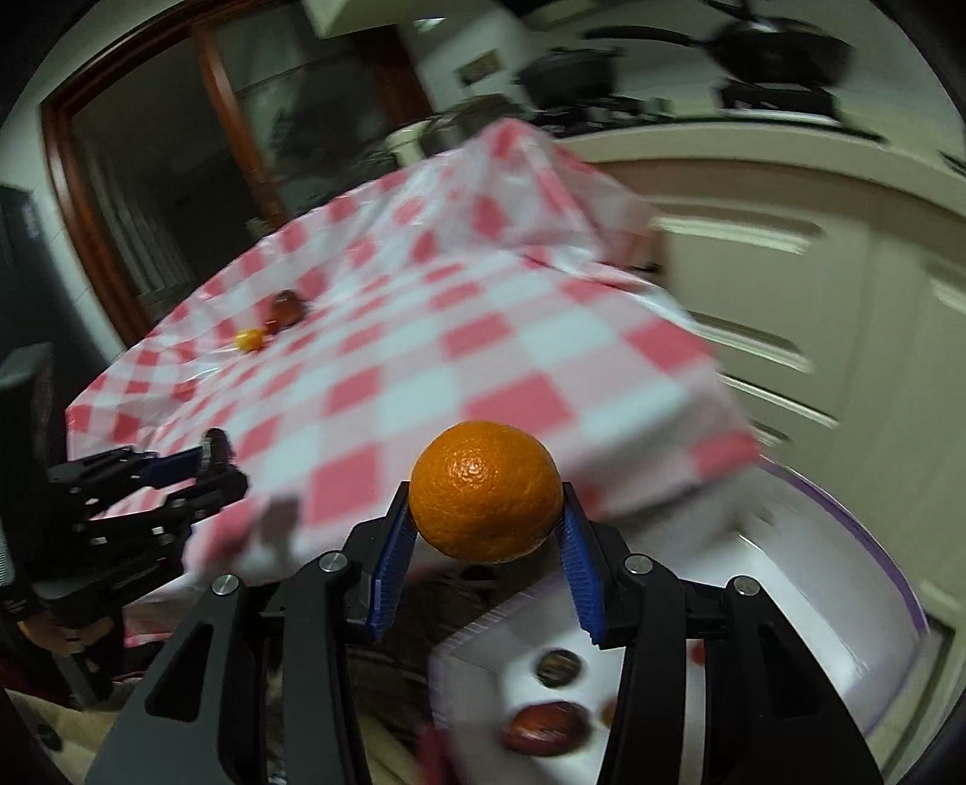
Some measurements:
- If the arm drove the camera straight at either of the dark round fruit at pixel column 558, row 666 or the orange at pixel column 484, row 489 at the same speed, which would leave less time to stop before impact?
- The orange.
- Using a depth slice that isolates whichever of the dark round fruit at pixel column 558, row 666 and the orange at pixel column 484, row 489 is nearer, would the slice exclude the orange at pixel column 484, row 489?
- No.
